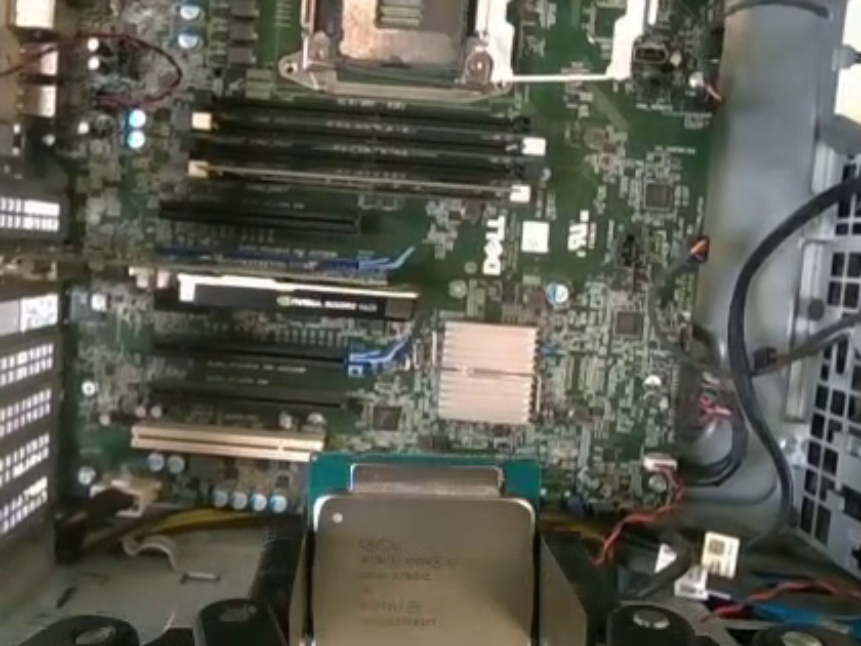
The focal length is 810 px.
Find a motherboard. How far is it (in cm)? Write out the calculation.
Location: (392, 97)
Edge pixels: (62, 160), (708, 160)
Apparent size = 708 - 62 = 646 px
True size ≈ 29.1 cm
Depth = focal length × true size / apparent size = 810 × 29.1 / 646 = 36.5 cm
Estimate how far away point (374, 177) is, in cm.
36.1
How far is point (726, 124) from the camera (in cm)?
37.6
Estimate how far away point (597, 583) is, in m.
0.134
